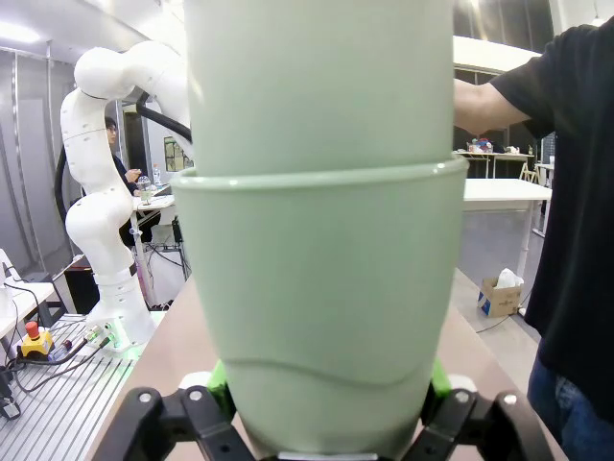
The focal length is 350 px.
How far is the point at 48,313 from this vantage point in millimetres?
876

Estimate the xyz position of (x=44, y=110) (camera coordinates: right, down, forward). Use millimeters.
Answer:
(-2899, -1435, 2841)

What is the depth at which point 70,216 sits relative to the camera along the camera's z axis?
62.4 cm

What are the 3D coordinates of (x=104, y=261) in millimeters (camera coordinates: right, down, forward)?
(-468, 48, 703)

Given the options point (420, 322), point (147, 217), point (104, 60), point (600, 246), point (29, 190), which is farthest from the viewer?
point (29, 190)

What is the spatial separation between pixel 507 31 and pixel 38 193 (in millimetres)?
6987

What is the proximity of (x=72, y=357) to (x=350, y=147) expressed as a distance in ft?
3.160

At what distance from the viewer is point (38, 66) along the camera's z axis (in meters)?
2.591

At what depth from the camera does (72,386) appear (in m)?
0.629

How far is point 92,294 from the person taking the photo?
2.076 m

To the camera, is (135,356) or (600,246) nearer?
(600,246)

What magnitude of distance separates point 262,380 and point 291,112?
63mm

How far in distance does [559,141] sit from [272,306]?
1.884ft

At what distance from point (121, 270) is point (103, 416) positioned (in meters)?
0.347

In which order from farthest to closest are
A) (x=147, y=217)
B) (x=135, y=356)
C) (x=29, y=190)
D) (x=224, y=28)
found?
(x=29, y=190) > (x=147, y=217) > (x=135, y=356) > (x=224, y=28)

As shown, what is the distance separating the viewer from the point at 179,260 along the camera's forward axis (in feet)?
7.947

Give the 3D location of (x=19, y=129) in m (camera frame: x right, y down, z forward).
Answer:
(-2.890, -1.123, 2.478)

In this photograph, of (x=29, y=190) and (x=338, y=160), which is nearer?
(x=338, y=160)

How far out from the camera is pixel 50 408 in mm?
548

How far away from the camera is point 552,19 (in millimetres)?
4029

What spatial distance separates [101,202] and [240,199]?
2.478ft

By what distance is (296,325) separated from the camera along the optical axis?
71mm

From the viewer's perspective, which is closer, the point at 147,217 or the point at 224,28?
the point at 224,28
